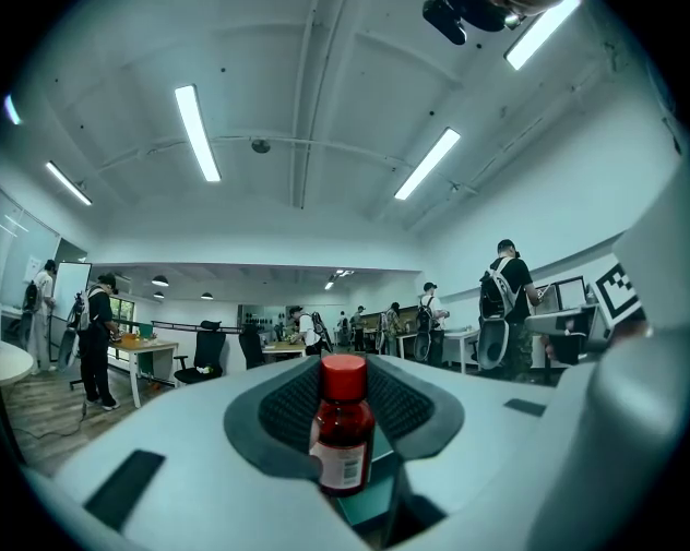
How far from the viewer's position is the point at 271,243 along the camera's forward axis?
9.219 feet

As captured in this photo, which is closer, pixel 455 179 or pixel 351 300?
pixel 455 179

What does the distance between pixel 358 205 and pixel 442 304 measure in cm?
280.7

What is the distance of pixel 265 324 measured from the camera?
481.6cm

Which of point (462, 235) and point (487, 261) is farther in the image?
point (462, 235)

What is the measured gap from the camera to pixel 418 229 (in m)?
3.747

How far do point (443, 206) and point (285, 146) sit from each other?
301.0cm

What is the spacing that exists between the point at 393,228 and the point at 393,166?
5.003ft

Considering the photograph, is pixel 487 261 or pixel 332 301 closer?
pixel 487 261

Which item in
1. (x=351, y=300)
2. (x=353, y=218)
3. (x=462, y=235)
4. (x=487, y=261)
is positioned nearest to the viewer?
(x=487, y=261)

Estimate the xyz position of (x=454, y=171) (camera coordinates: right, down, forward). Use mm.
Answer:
(1837, -1741, 2200)

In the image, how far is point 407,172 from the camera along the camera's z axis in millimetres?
2472

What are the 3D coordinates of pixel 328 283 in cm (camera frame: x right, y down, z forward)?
(-56.0, 25.3, 541.4)

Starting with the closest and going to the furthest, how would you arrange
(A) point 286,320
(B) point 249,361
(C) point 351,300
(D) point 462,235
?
(B) point 249,361
(D) point 462,235
(A) point 286,320
(C) point 351,300

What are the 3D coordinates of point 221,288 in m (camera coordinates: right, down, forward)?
(-3.993, 0.419, 4.572)

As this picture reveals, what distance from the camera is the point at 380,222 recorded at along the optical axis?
3620 millimetres

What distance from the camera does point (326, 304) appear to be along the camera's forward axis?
545.8 cm

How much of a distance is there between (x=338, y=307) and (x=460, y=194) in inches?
181.53

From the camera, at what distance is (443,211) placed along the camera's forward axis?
3008 millimetres

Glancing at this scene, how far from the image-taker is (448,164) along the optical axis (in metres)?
2.090

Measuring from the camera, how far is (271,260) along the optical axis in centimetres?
273.7

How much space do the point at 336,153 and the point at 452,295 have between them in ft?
10.788

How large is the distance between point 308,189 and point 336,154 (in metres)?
0.806
